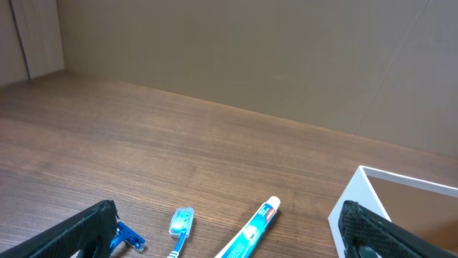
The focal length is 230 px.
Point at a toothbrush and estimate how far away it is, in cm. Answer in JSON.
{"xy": [183, 216], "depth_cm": 27.9}
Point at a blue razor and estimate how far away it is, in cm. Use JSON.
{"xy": [126, 235], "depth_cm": 24.7}
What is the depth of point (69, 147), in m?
0.368
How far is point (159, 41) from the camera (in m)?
0.572
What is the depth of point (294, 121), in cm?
61.8
